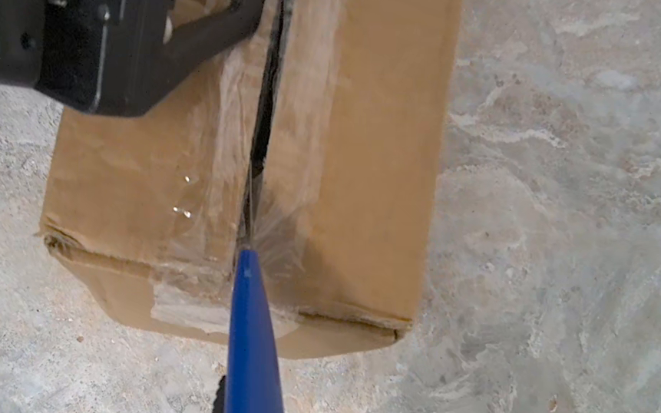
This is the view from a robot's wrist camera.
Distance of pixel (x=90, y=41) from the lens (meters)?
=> 0.125m
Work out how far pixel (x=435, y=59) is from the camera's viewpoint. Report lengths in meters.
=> 0.212m
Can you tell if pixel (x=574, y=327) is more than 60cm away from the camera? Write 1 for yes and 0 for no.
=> 0
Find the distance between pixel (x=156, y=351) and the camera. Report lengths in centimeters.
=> 29.5cm
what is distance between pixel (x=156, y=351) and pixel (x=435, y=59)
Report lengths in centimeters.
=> 20.9cm
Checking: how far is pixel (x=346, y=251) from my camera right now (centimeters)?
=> 18.2cm
